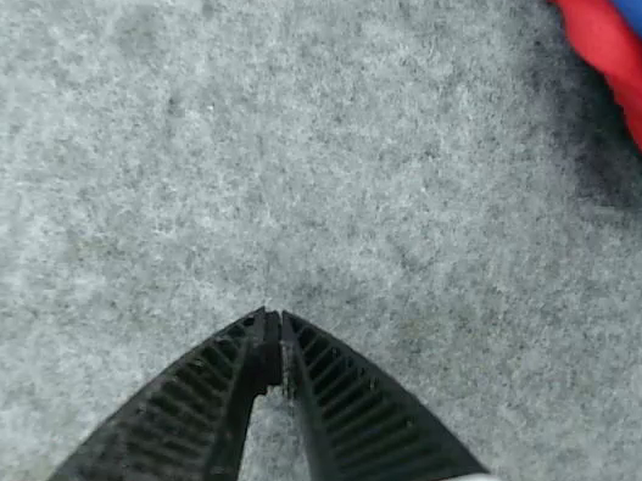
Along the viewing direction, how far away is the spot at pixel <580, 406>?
6.3 inches
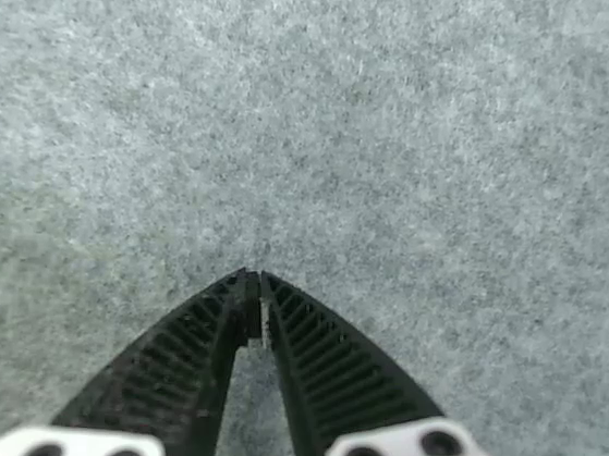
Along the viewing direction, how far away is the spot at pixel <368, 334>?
5.7 inches
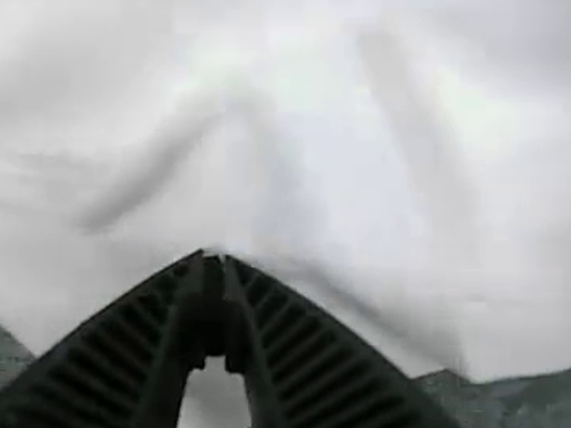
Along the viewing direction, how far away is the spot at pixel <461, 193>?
5.9 inches
